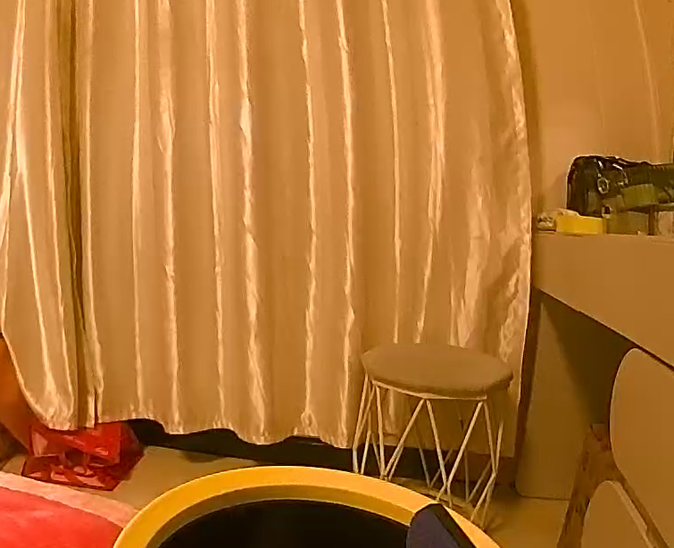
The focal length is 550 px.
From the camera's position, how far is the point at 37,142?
1.407 m

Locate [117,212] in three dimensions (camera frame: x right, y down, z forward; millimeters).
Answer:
(-621, -188, 1486)

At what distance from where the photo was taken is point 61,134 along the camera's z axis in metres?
1.428

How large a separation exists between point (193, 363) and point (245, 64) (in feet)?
2.790

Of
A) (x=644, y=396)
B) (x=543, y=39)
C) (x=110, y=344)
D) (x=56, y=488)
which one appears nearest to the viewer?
(x=56, y=488)

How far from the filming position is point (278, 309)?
4.826 feet

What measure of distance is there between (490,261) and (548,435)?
0.500 meters

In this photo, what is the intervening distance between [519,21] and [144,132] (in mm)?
1119

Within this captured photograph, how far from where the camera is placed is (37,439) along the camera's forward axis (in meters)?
1.411

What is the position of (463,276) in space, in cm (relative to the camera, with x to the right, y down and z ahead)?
(33.1, -0.1, 140.2)

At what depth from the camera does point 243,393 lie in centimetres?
148.9

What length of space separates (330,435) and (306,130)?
0.824 m

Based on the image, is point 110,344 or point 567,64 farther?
point 110,344

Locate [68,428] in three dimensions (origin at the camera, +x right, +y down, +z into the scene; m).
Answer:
(-0.779, 0.449, 1.420)

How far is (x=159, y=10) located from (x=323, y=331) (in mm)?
1030

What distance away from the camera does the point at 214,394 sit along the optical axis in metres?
1.516

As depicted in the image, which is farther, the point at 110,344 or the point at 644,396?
the point at 110,344

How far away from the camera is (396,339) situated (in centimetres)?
146.5

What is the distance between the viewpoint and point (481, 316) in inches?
54.68

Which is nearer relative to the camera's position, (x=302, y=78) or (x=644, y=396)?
(x=644, y=396)

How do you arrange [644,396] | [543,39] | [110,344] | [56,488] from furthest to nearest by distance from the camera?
[110,344] → [543,39] → [644,396] → [56,488]

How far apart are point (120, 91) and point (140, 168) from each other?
24.9 cm

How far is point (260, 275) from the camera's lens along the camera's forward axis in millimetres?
1440
